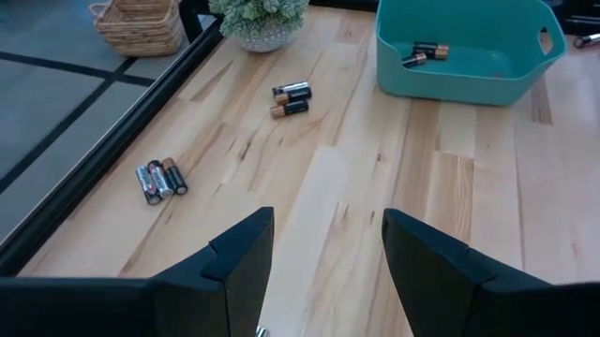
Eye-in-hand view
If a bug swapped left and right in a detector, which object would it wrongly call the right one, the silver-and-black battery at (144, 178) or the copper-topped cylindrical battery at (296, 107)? The silver-and-black battery.
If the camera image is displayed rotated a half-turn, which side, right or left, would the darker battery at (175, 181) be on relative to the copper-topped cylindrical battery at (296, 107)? Right.
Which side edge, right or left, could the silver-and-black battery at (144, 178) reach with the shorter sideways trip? Left.
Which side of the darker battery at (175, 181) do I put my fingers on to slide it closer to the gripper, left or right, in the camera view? Left.
